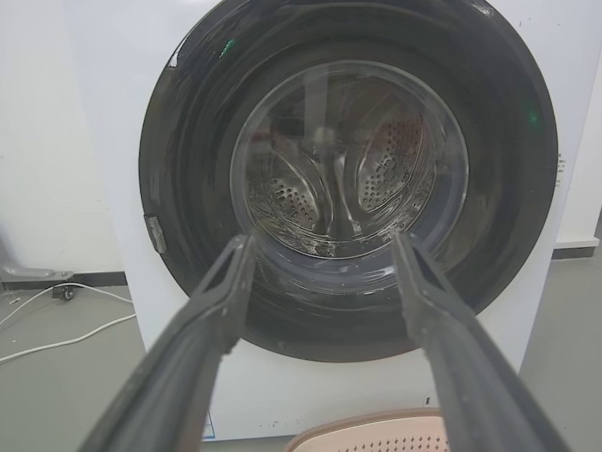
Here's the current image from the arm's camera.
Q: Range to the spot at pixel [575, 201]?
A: That's 109.9 cm.
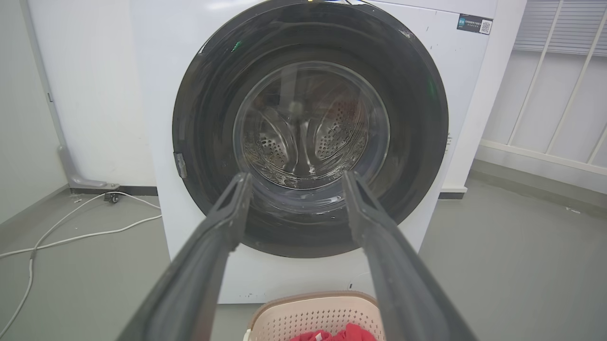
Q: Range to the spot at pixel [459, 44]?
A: That's 40.7 cm.
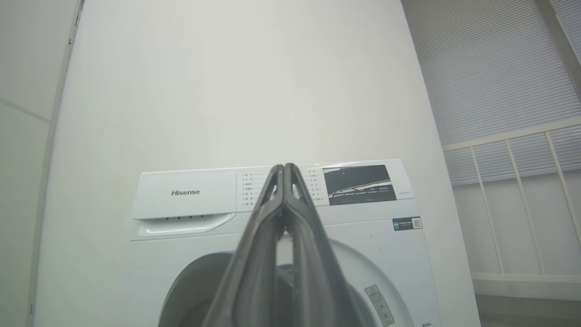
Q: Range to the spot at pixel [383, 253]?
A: That's 47.8 cm.
